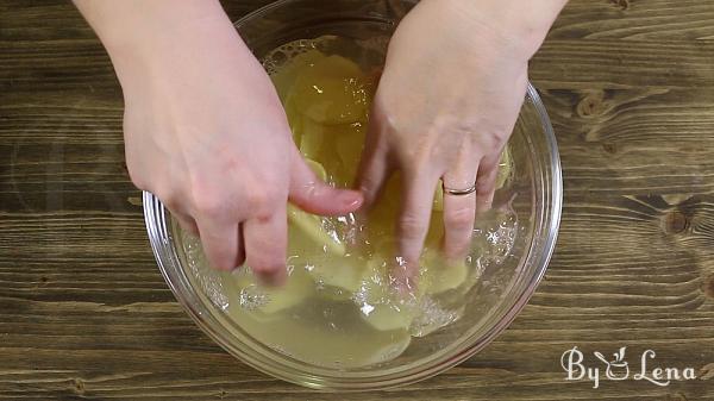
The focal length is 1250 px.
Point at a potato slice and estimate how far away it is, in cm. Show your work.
Pixel: (271, 294)
Opposite edges: (238, 294), (313, 290)
Size in the image = sqrt((313 - 238)^2 + (294 - 290)^2) = 75 px
Actual size ≈ 4.7 cm
Depth = focal length * actual size / size in the image = 1250 * 4.7 / 75 = 78.3 cm
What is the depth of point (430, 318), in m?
0.793
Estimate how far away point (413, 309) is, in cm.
79.1
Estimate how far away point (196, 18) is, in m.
0.656
